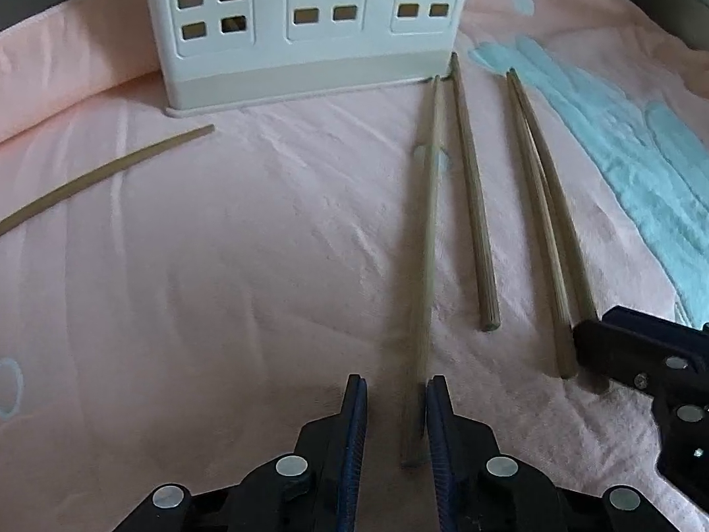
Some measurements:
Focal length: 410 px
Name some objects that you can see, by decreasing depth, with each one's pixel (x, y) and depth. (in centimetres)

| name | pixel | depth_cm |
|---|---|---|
| wooden chopstick | [487, 296] | 15.3 |
| wooden chopstick | [413, 452] | 11.9 |

